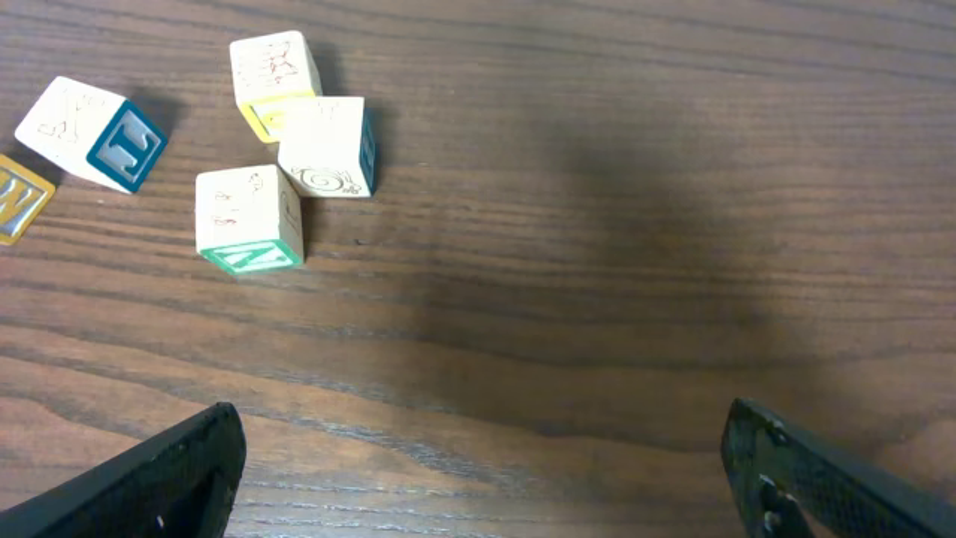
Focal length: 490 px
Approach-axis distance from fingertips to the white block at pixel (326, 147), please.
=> about 11.0 centimetres
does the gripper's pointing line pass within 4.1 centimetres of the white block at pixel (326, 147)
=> no
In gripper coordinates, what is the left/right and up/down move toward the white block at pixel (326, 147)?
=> left by 5.5 centimetres; up by 3.7 centimetres
